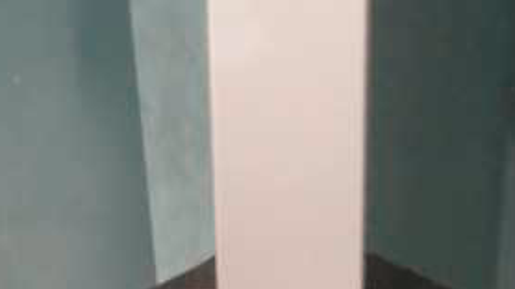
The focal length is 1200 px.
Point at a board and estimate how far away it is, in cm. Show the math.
Position in the image: (284, 37)
Endpoints: (213, 195), (364, 195)
Span in the image = 364 - 213 = 151 px
Real span ≈ 1.4 cm
Distance = focal length * real span / span in the image = 1200 * 1.4 / 151 = 11.1 cm
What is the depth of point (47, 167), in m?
0.19
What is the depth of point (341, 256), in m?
0.12
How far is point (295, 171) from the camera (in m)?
0.12
